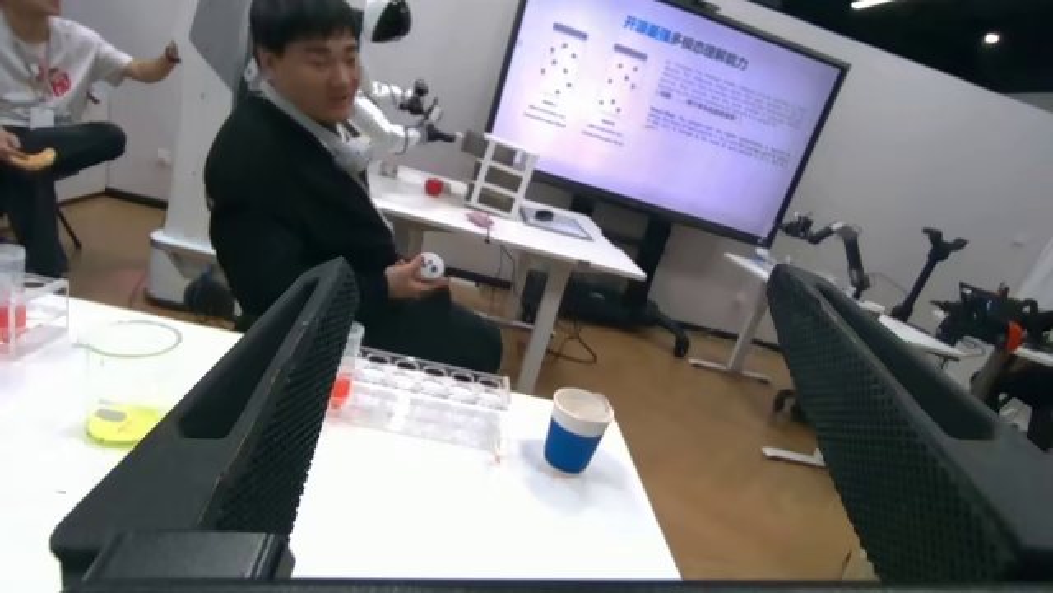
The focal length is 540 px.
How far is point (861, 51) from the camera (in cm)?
321.3
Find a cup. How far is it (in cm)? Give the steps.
Pixel: (583, 412)
Endpoints: (570, 474), (587, 391)
Apparent size = √((587 − 570)² + (474 − 391)²) = 85 px
Actual size ≈ 10.6 cm
Depth = focal length × actual size ÷ apparent size = 540 × 10.6 ÷ 85 = 67.3 cm
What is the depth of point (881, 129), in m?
3.360
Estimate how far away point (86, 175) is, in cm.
323.3
